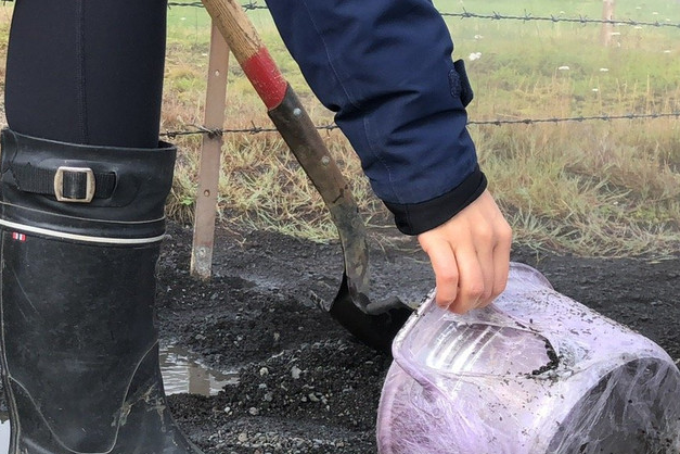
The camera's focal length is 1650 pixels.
<question>How far away from the viewer does point (102, 189) sit?
(A) 0.91 metres
(B) 1.37 metres</question>
<answer>(B) 1.37 metres</answer>
<question>How far from the black rubber boot at (108, 376) is the wooden plank at (210, 108)?
(A) 1.26 metres
(B) 2.73 metres</question>
<answer>(A) 1.26 metres</answer>
<question>Say the depth of the wooden plank at (210, 108).
(A) 2.63 metres
(B) 1.31 metres</question>
<answer>(A) 2.63 metres</answer>
